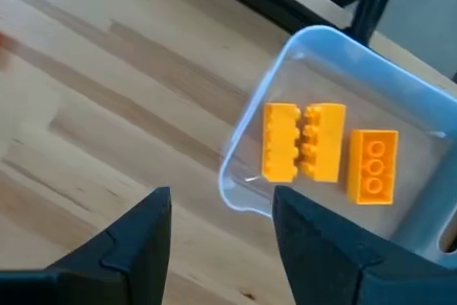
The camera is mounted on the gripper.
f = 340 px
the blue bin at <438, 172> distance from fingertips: 300 mm.
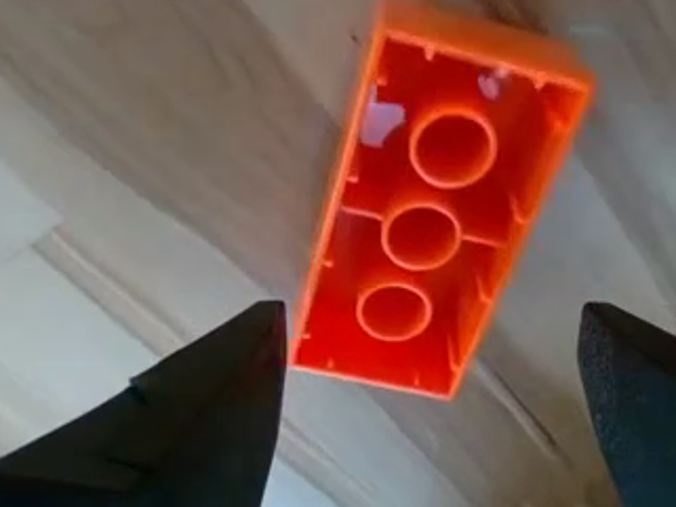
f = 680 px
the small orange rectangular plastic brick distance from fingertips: 22 mm.
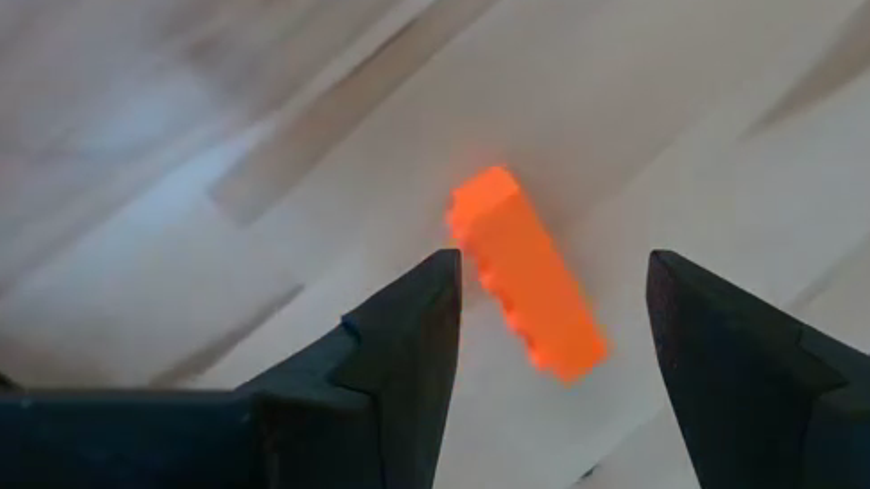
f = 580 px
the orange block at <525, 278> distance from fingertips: 83 mm.
